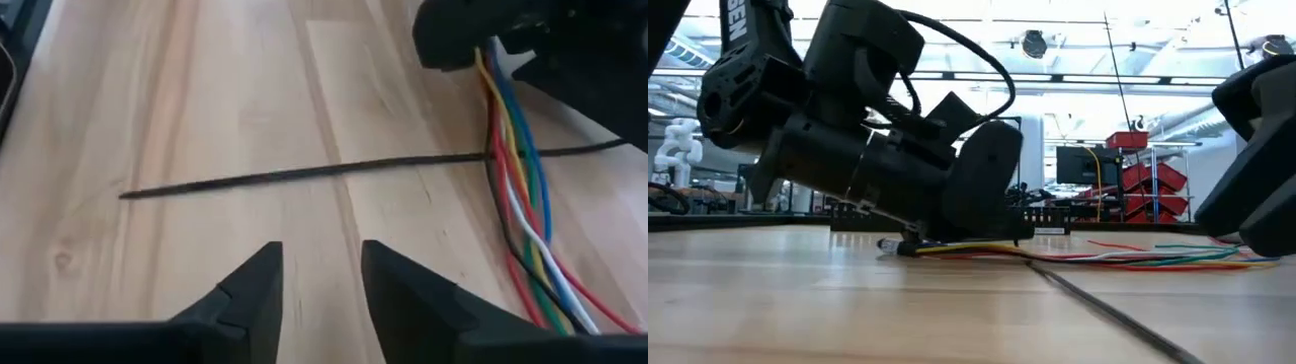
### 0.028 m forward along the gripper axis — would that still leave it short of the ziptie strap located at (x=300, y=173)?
yes

